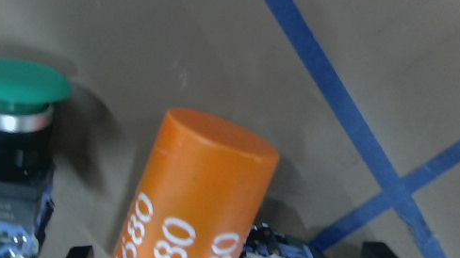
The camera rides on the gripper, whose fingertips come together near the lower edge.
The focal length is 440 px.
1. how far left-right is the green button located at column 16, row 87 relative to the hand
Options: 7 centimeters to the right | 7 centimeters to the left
7 centimeters to the left
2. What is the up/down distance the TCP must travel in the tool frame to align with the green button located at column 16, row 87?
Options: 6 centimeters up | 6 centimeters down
6 centimeters up
